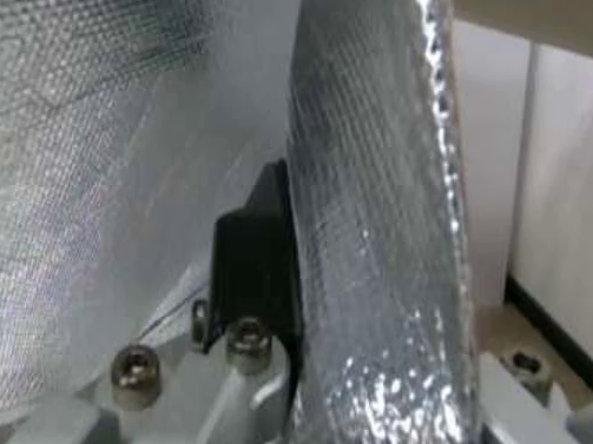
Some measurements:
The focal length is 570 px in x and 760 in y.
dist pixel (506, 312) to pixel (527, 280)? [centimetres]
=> My estimate is 8.4 cm.
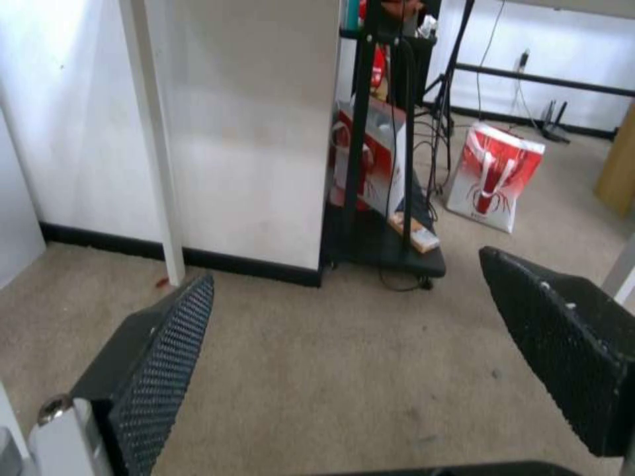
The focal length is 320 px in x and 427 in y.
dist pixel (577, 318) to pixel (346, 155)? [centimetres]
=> My estimate is 100.4 cm.
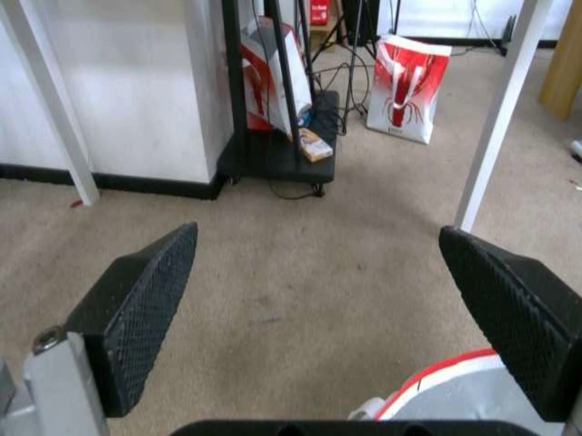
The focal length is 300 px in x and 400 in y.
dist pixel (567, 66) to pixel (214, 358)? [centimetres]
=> My estimate is 193.3 cm.
